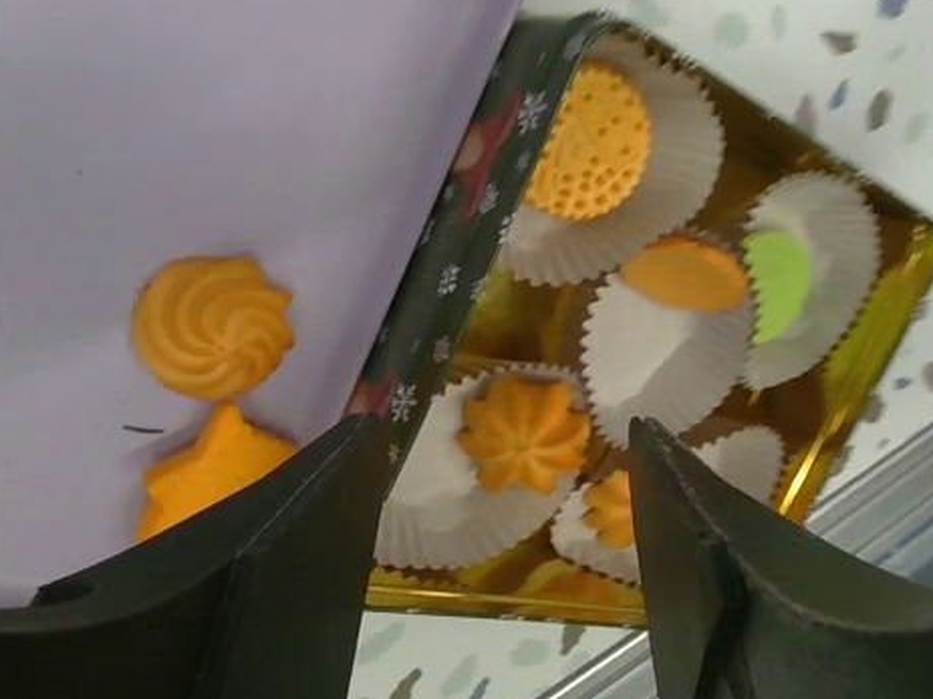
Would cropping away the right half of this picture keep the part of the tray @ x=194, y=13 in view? yes
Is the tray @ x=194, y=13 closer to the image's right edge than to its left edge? no
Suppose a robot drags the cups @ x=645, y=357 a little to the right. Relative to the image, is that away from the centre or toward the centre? away from the centre
